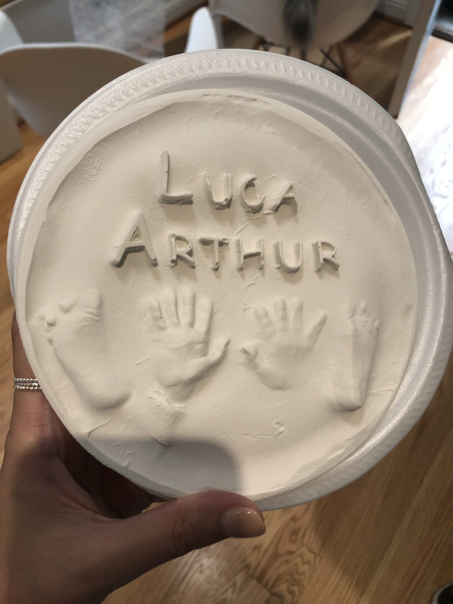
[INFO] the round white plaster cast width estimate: 7 in
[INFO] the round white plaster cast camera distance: 10 in
